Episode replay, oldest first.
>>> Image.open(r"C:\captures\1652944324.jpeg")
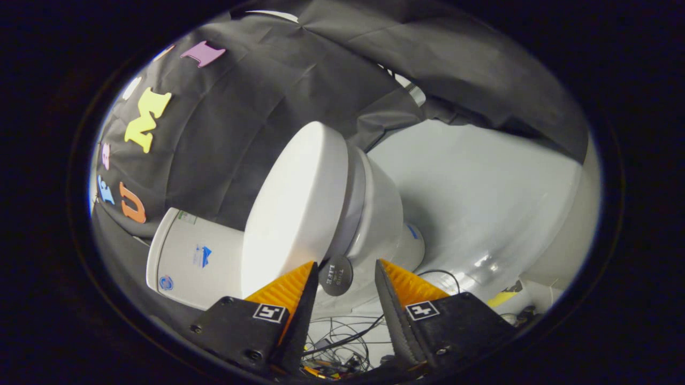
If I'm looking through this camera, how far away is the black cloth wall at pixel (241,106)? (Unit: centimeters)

63.3 cm

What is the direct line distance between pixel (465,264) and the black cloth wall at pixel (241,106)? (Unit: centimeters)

118.8 cm

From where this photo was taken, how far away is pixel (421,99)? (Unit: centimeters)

83.2 cm

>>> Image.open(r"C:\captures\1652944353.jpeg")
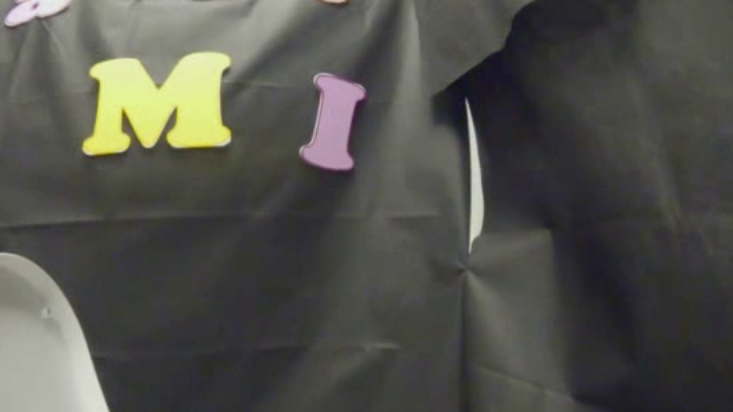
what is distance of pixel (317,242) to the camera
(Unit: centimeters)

112.9 cm

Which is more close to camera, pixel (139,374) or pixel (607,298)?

pixel (607,298)

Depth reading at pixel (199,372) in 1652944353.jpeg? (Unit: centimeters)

99.4 cm

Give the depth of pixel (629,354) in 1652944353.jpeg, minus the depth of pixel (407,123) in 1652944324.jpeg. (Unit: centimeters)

-32.0 cm

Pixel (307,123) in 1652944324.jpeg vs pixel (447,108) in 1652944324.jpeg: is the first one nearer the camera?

no

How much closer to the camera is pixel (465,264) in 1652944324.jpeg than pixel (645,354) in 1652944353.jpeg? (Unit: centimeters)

15.2 cm

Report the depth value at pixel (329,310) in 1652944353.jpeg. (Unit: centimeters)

112.8 cm

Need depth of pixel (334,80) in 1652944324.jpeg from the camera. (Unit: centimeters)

68.0 cm

